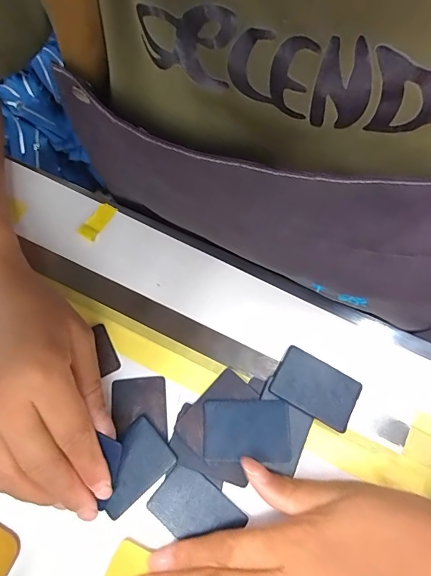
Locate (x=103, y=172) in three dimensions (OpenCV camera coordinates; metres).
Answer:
(-0.079, -0.082, 0.283)

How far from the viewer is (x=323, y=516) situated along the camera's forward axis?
20.5cm

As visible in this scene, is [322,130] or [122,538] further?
[122,538]

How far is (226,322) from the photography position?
0.979 feet

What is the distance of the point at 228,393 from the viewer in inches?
10.10

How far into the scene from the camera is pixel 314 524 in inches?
7.99

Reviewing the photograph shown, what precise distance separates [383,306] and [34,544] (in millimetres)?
247

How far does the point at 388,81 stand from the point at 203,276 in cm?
17.1

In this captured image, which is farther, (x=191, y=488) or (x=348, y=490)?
(x=191, y=488)

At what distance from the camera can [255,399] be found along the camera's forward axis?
255mm

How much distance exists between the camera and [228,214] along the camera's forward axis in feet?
0.727

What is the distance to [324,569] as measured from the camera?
0.617ft

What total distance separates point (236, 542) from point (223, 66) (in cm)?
24.1

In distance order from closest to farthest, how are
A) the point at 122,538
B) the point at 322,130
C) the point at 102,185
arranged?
the point at 322,130 → the point at 122,538 → the point at 102,185

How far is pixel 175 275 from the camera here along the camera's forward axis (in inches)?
11.45

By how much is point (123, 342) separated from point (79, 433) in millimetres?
73

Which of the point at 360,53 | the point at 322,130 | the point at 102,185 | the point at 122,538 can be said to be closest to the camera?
the point at 360,53

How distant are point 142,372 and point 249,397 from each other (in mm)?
73

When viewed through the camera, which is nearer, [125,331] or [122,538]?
[122,538]

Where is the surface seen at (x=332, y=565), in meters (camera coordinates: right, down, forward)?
(0.054, 0.128, 0.188)

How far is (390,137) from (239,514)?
0.218 metres

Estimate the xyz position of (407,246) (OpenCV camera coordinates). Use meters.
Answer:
(0.097, -0.021, 0.205)

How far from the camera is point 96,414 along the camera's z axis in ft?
0.752
